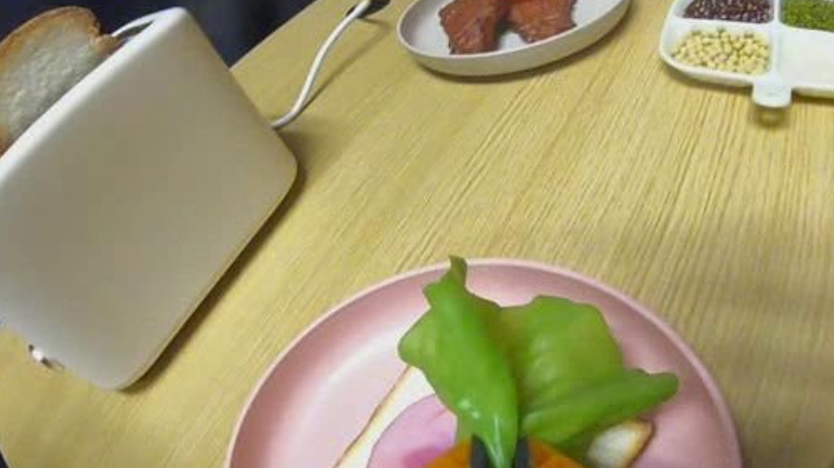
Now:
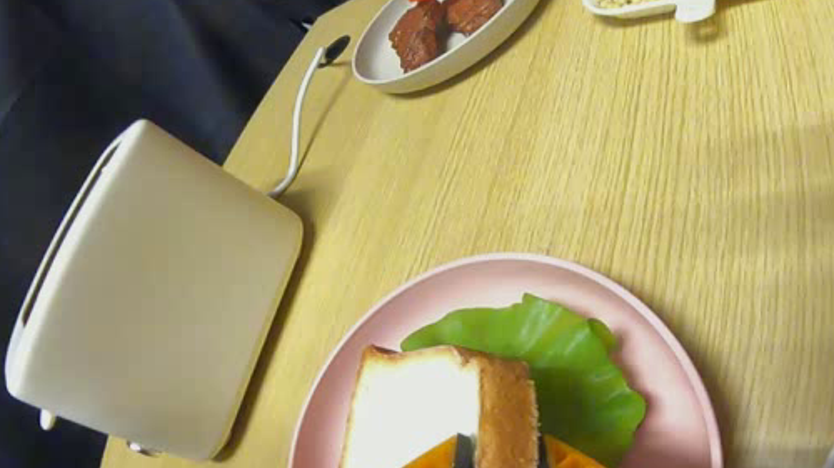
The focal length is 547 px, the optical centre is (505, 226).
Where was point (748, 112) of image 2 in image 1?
[792, 202]
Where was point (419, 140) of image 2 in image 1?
[448, 125]
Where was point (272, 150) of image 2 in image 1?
[277, 83]
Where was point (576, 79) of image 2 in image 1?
[630, 119]
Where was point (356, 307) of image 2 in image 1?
[342, 270]
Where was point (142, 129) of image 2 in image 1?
[177, 18]
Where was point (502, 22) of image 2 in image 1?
[570, 40]
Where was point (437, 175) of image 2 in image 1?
[461, 167]
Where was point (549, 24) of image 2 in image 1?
[613, 57]
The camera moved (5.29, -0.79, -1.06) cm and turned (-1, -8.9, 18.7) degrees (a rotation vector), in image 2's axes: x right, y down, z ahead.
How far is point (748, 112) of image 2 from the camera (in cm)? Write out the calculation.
In image 1: (792, 202)
Lens distortion: too large to triangulate
Depth ≈ 23.0 cm
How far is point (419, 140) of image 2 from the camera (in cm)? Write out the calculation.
In image 1: (448, 125)
Lens distortion: too large to triangulate
Depth ≈ 37.2 cm
